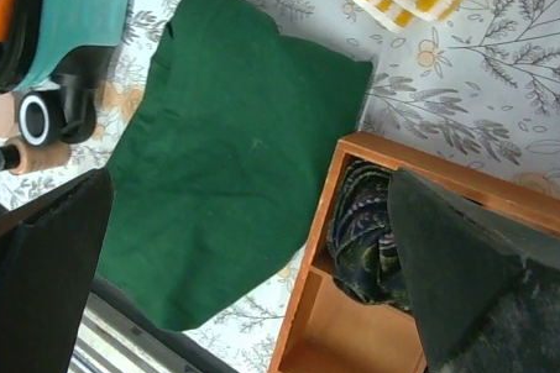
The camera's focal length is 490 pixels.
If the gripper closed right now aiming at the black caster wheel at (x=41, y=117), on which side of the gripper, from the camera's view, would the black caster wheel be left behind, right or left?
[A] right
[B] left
[B]
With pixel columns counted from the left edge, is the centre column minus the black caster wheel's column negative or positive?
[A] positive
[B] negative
[A]
